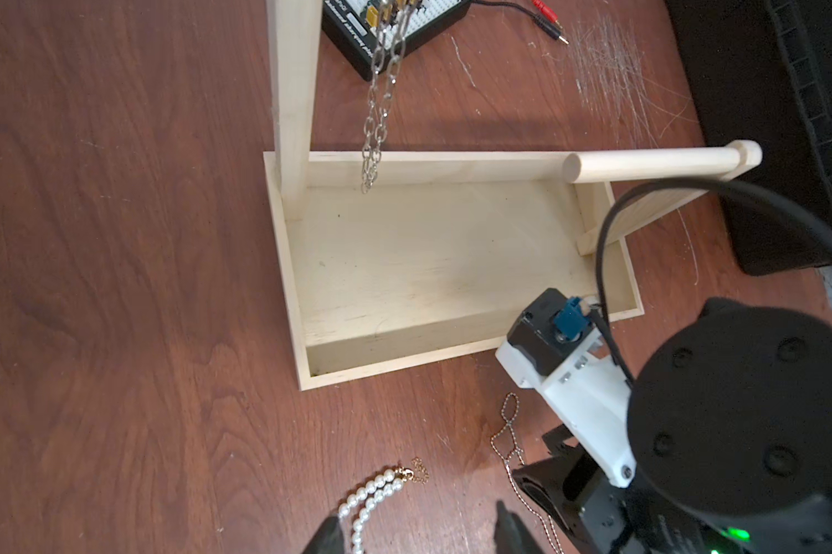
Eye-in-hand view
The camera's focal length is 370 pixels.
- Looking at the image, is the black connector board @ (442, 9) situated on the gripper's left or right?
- Right.
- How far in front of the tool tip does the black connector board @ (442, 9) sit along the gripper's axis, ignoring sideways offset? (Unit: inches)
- About 14.5 in.
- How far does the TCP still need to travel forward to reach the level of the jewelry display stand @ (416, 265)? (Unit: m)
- About 0.230 m.
